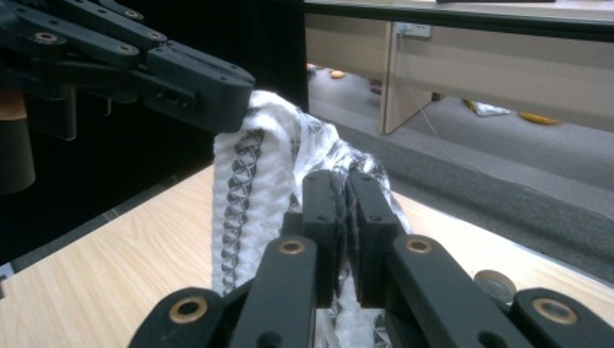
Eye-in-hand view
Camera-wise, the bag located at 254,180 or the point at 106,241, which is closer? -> Between the bag located at 254,180 and the point at 106,241, the one more in the foreground is the bag located at 254,180.
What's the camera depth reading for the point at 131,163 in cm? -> The z-distance from the camera to the point at 131,163 is 121.6 cm.
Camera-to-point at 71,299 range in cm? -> In camera coordinates, the point at 71,299 has a depth of 43.6 cm.
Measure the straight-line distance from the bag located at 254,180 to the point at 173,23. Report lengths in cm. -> A string stretched from the bag located at 254,180 to the point at 173,23 would measure 123.8 cm.
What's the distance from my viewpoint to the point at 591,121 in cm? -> The scene depth at the point at 591,121 is 123.3 cm.
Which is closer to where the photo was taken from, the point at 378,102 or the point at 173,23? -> Looking at the point at 378,102 and the point at 173,23, the camera sits closer to the point at 173,23.
